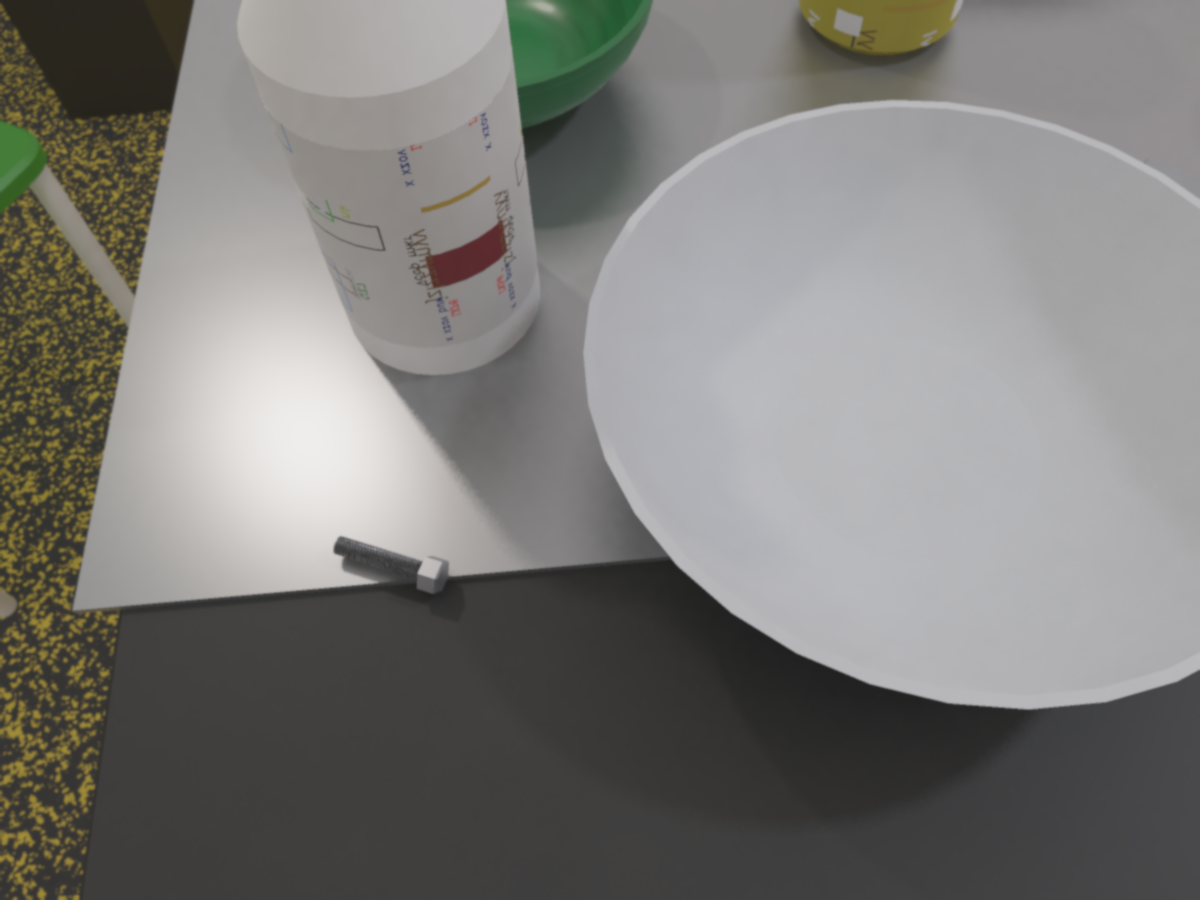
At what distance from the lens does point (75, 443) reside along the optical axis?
143.0cm

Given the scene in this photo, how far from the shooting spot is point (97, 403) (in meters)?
1.465

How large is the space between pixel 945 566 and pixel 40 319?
1615 mm

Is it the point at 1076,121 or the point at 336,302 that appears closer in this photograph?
the point at 336,302

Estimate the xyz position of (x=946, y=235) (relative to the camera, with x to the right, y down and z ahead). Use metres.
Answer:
(0.114, -0.071, 0.327)

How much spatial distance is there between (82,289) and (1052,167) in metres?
1.603

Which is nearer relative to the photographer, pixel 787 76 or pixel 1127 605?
pixel 1127 605

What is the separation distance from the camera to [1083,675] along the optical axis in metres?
0.232

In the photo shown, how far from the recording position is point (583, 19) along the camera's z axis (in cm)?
40.6

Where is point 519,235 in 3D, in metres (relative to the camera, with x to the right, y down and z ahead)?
(-0.024, -0.065, 0.301)

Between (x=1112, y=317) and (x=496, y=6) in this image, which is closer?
(x=496, y=6)

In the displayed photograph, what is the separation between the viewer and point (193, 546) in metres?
0.298

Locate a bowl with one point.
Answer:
[919,398]

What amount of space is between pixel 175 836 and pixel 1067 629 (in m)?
0.237

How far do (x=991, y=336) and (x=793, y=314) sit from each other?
0.210ft

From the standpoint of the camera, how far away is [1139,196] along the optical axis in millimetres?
299

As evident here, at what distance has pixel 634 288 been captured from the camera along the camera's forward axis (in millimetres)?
293

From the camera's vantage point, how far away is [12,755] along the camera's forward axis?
120.2cm
